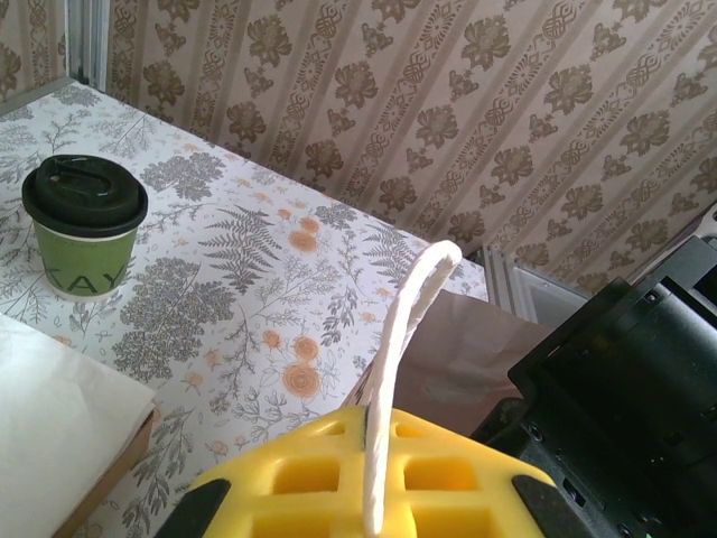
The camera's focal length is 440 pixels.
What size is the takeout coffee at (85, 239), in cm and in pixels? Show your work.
True size ≈ 13.0 cm
Endpoints: (85, 156), (85, 299)
Size in pixels = 299 − 156 = 143 px
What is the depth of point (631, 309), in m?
0.145
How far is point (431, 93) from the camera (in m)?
0.653
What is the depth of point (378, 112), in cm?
68.2
